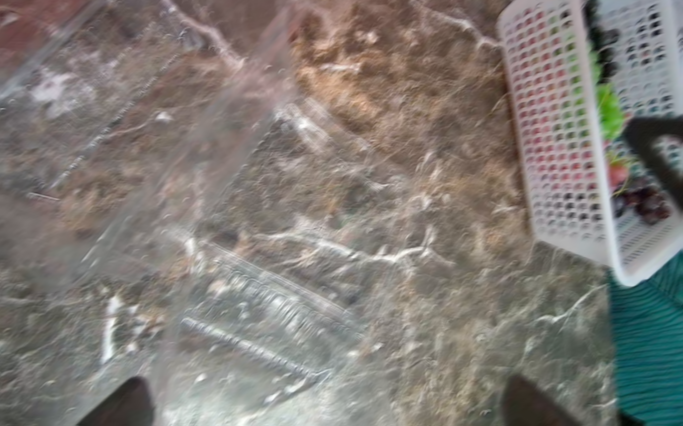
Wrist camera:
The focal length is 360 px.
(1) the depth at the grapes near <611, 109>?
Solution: 447 millimeters.
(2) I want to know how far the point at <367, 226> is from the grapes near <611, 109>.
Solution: 347 millimeters.
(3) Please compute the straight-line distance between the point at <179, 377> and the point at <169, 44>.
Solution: 220 millimeters.
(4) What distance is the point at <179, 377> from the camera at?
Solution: 248 millimeters.
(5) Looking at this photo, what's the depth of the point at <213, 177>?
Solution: 261 millimeters.
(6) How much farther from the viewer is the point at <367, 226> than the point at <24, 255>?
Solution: 137 millimeters.
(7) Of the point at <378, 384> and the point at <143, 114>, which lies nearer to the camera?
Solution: The point at <143, 114>.
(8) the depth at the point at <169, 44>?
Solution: 243 millimeters.
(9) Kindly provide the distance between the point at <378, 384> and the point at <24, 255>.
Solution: 289 millimeters.
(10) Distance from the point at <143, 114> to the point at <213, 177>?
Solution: 62 millimeters.
